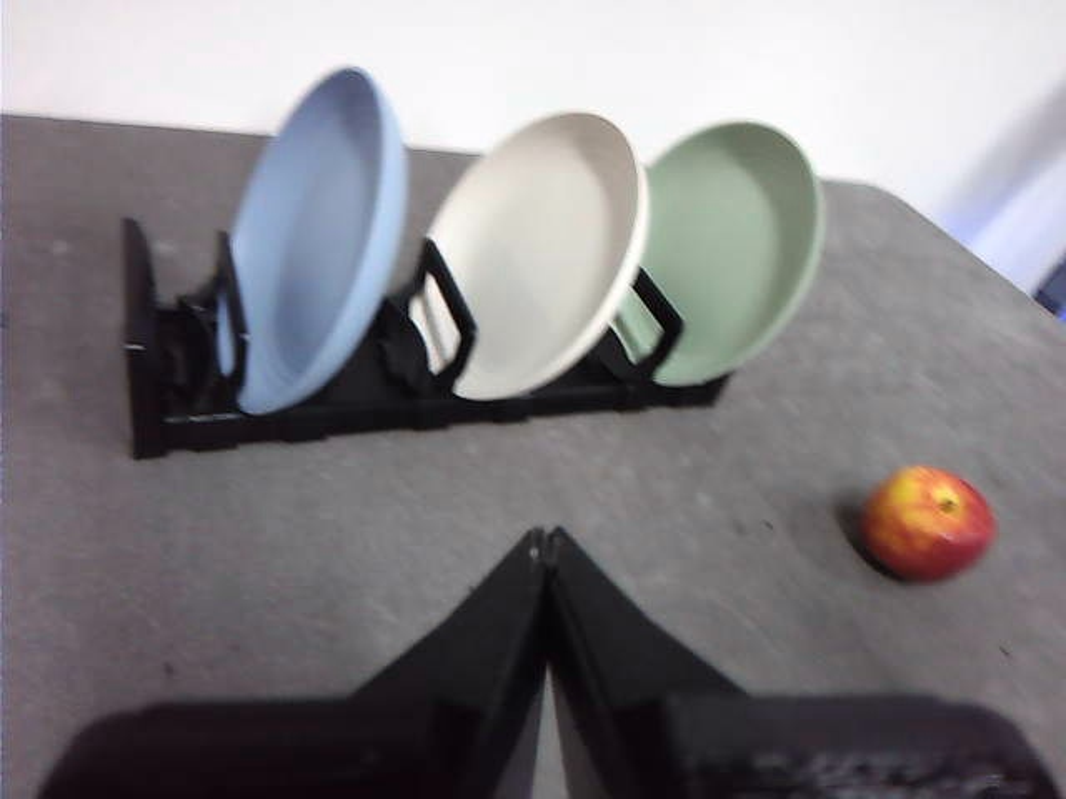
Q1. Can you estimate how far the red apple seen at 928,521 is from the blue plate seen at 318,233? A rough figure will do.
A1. About 42 centimetres.

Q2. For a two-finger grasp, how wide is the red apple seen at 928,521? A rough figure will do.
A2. Around 8 centimetres across.

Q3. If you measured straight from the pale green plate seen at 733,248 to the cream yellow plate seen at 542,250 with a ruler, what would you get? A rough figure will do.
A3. Around 15 centimetres.

